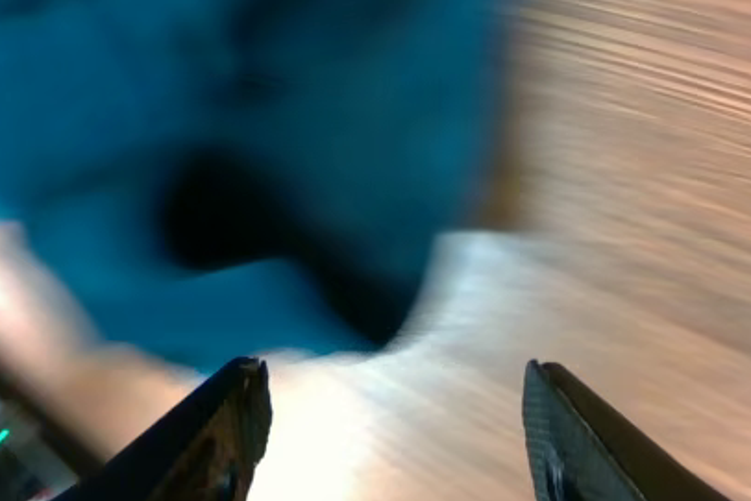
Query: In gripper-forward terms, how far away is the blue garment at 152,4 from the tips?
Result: 11.9 cm
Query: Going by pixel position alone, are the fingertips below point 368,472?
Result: No
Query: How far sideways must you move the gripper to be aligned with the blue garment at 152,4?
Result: Left: 7.7 cm
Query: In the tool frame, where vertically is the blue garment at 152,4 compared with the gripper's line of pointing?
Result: Up: 4.0 cm
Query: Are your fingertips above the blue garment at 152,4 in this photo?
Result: No
